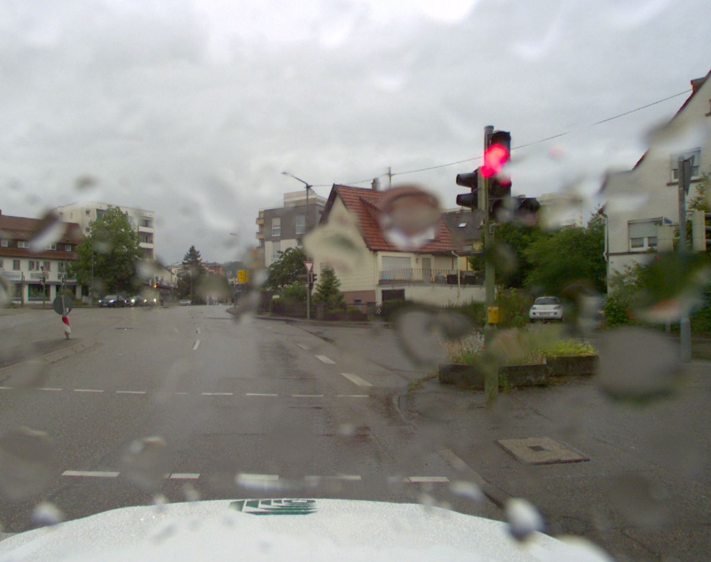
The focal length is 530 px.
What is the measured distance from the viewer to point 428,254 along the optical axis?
122ft

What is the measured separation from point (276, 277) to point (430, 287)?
14.5 metres

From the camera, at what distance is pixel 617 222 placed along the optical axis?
27.2 meters

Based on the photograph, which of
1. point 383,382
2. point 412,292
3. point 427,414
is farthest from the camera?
point 412,292

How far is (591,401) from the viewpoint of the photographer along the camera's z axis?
286 inches

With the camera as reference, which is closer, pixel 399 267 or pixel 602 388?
pixel 602 388

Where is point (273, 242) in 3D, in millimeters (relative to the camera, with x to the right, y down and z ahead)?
(-10668, -4748, 65602)

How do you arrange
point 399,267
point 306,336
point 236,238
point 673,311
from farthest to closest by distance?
point 236,238 → point 399,267 → point 673,311 → point 306,336

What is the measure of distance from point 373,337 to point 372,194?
2136 centimetres

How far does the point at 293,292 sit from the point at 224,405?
30.3 m

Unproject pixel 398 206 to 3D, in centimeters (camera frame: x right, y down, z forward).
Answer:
(256, -505, 3799)

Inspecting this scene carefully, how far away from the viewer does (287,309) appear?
115 ft

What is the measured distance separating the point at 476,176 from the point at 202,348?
1012 cm

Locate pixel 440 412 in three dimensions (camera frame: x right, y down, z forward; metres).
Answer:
(1.01, 1.65, 7.03)

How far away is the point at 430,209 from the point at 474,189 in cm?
3265

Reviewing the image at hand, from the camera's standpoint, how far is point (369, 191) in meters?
39.0

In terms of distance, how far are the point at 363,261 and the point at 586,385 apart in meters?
27.4

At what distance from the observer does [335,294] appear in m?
33.2

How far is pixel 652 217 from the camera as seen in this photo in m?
26.5

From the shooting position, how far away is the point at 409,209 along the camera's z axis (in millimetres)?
38022

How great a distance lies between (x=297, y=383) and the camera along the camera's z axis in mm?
9266

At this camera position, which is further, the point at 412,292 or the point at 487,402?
the point at 412,292
